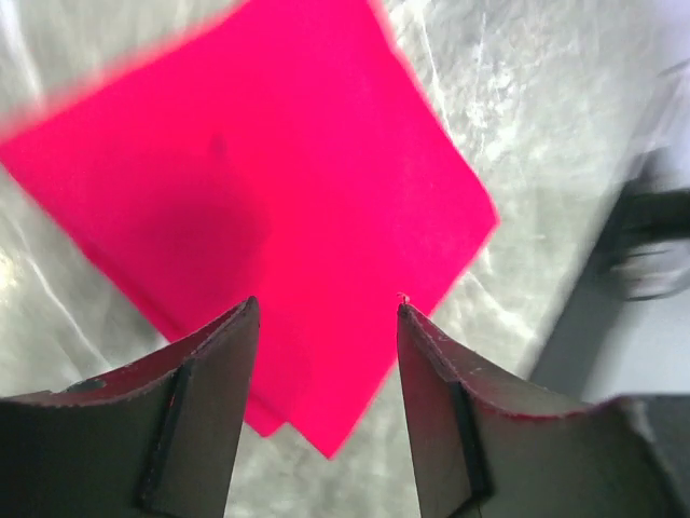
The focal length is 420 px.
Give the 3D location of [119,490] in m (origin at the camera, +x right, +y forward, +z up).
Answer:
(-0.035, 0.064, -0.035)

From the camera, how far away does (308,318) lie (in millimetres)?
249

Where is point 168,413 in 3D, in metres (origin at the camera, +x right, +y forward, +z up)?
(-0.032, 0.076, -0.028)

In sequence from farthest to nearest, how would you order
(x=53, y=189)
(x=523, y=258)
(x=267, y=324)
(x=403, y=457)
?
(x=523, y=258) > (x=403, y=457) > (x=267, y=324) > (x=53, y=189)

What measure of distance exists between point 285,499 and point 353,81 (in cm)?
26.0

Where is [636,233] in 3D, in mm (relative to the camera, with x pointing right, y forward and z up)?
(355, 505, 34)

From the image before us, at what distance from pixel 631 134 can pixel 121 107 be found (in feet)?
1.978

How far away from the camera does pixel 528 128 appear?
40.7 cm

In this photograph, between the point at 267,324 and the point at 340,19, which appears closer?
the point at 267,324

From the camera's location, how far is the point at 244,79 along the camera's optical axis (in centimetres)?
22.3

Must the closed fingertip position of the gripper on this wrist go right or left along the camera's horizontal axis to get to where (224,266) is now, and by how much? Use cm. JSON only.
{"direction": "left", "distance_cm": 5.5}

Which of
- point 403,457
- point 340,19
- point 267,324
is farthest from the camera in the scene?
point 403,457

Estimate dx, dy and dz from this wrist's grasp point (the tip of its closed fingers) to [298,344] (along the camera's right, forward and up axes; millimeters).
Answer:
(-20, 96, -30)

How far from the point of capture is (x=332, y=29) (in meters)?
0.258

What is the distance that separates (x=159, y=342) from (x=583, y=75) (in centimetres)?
51.4

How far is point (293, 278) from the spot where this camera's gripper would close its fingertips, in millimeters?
96

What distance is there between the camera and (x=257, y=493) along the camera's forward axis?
0.244 m

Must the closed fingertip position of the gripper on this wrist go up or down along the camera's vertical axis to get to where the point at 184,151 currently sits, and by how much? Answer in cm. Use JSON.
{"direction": "up", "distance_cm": 7.1}

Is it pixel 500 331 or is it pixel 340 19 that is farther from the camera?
pixel 500 331

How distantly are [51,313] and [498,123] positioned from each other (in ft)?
1.190

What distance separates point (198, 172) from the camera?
0.208 m

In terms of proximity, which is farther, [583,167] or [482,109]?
[583,167]

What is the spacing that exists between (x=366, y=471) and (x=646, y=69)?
641 mm

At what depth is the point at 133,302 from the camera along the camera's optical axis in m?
0.203

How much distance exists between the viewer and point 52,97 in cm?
18.6

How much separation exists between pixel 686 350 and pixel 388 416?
0.642 meters

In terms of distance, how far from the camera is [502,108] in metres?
0.383
